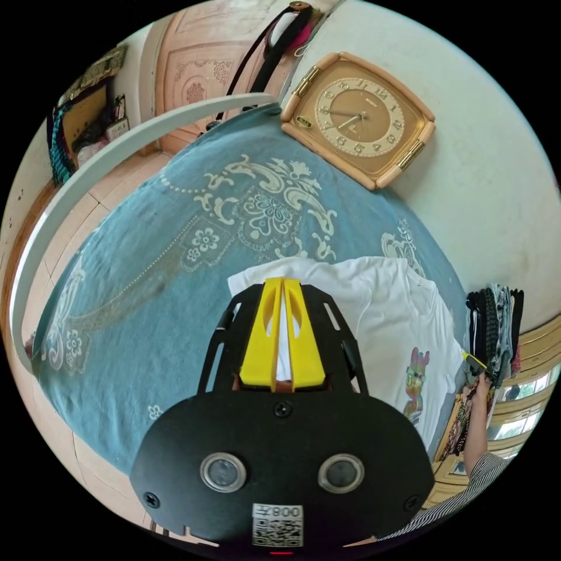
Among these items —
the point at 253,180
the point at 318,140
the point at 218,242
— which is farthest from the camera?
the point at 318,140

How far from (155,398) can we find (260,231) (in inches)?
11.73

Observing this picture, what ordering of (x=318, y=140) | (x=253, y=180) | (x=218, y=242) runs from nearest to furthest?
(x=218, y=242) → (x=253, y=180) → (x=318, y=140)

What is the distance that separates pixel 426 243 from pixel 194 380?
2.675 feet

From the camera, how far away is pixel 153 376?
0.508 ft

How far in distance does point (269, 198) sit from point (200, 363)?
30.0cm

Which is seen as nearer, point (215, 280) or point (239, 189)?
point (215, 280)

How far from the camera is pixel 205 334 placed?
196 millimetres

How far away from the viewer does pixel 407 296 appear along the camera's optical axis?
1.151 feet

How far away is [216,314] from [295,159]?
41.6cm

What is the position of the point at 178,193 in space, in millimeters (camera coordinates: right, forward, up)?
(-183, 230, 162)

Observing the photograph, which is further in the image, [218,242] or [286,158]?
[286,158]

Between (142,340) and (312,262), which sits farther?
(312,262)

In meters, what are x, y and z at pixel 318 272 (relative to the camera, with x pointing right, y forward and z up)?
(0.061, 0.269, 0.021)

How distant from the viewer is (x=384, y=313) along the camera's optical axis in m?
0.30

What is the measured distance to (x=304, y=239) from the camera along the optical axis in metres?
0.29

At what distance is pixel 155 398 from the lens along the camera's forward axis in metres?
0.14

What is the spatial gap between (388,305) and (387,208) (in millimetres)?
341

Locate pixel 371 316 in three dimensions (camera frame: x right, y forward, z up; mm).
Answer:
(172, 287, -60)

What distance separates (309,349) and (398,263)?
415mm

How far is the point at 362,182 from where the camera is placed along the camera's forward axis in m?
0.42

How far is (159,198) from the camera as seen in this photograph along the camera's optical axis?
215mm

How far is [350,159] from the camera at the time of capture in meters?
0.40
